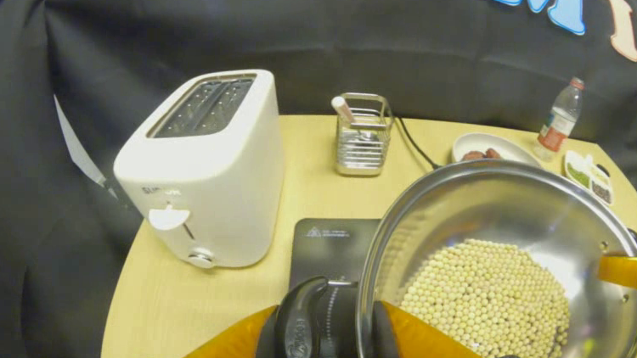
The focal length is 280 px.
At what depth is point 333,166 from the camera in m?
0.46

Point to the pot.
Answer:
[545,218]

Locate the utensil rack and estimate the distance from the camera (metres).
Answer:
(363,137), 0.410 metres

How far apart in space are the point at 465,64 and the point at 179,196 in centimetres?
58.7

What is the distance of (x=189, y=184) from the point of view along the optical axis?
19.6 centimetres

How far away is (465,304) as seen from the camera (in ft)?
0.59

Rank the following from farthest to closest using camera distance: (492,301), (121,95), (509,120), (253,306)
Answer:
1. (509,120)
2. (121,95)
3. (253,306)
4. (492,301)

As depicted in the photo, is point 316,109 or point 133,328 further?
point 316,109

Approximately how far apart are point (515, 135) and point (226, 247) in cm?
68.7

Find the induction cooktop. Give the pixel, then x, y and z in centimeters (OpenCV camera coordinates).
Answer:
[324, 253], at (0.6, 8.7, 27.0)

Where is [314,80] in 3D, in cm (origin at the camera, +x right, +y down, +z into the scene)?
(-0.8, -22.5, 51.1)

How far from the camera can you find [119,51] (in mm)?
389

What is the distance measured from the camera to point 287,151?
0.48m

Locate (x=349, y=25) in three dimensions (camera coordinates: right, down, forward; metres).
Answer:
(0.055, -0.321, 0.423)

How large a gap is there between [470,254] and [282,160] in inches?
11.90

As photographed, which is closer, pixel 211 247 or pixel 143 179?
pixel 143 179

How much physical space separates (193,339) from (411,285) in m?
0.25

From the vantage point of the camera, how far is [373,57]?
1.552ft

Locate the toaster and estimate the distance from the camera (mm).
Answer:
(205, 167), 195 mm

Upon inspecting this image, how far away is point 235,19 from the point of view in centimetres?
39.6

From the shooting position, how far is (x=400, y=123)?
558 mm
